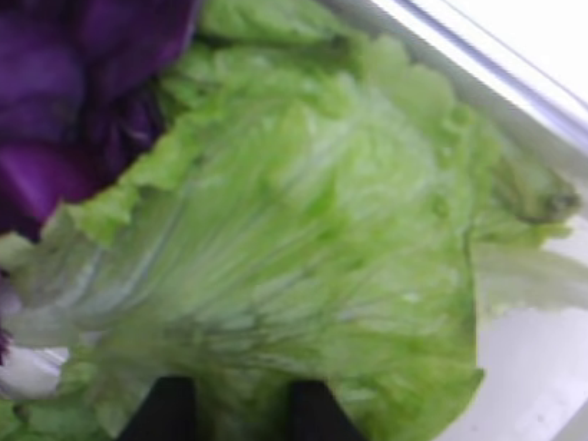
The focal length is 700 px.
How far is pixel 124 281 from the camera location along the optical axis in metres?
0.110

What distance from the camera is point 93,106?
109 mm

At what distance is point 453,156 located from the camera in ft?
0.353

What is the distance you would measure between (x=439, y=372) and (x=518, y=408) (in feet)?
0.170

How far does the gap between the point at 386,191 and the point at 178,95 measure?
1.54 inches

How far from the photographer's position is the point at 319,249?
0.357 ft

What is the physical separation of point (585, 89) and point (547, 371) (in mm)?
59

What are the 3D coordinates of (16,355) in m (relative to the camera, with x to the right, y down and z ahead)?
(-0.058, 0.029, 0.144)

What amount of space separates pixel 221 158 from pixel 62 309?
3.7 cm

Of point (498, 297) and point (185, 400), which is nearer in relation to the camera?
point (185, 400)

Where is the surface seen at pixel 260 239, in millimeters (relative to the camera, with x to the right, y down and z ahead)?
(-5, 3, 108)

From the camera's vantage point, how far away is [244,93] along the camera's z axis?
10.7 centimetres

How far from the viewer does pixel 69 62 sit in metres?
0.102

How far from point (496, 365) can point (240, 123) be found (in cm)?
8.3

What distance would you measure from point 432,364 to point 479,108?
0.041 m

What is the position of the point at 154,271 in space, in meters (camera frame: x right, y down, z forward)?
(-0.022, 0.008, 0.110)

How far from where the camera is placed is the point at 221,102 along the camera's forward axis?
10.8 centimetres

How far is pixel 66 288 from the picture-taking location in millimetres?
111

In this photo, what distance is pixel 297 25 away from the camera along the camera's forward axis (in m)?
0.109
